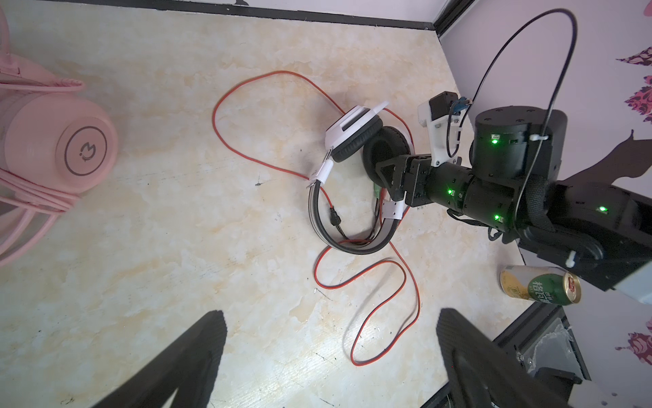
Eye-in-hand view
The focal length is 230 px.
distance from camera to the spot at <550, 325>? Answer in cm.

Around 54.0 cm

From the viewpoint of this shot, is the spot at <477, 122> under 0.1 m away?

Nope

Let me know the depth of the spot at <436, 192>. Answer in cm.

Around 31.6 cm

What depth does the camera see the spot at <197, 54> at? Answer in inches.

Around 14.4 in

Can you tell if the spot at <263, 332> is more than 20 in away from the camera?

Nope

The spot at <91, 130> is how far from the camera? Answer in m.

Around 0.245 m

